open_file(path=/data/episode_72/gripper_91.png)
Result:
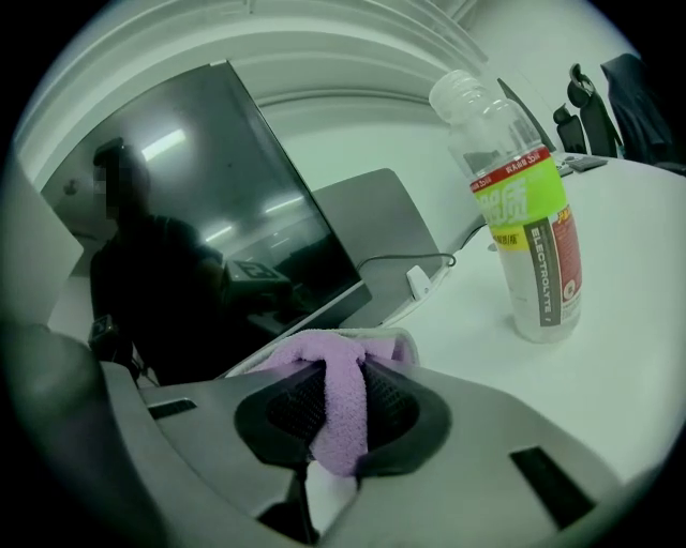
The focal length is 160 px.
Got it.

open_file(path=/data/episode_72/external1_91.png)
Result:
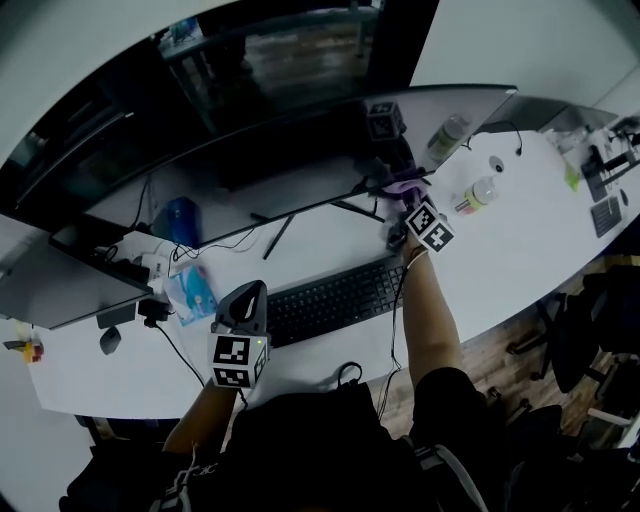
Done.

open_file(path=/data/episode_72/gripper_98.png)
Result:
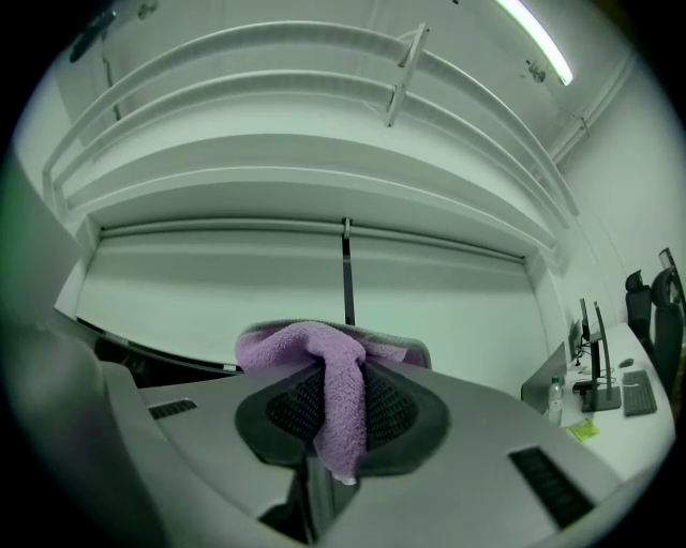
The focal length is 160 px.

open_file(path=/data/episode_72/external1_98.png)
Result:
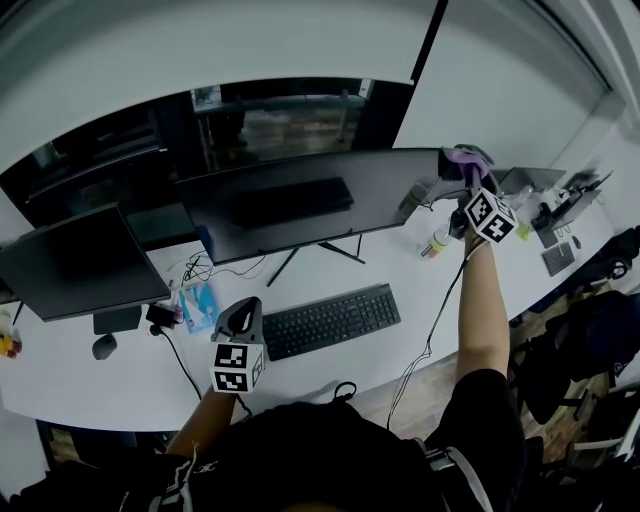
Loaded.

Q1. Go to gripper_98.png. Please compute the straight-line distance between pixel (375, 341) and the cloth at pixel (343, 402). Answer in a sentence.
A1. The distance from pixel (375, 341) to the cloth at pixel (343, 402) is 44 millimeters.

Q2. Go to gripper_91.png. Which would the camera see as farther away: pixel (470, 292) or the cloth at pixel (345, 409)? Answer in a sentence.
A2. Looking at pixel (470, 292) and the cloth at pixel (345, 409), the one further back is pixel (470, 292).

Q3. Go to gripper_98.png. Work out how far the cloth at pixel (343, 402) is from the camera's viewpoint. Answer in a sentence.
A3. Measured from the camera, the cloth at pixel (343, 402) is 85 millimeters away.

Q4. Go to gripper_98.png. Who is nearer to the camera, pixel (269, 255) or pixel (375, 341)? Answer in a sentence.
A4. Measured from the camera, the closer of pixel (269, 255) and pixel (375, 341) is pixel (375, 341).

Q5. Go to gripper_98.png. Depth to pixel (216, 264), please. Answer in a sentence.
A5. Pixel (216, 264) appears at a camera distance of 572 millimeters.

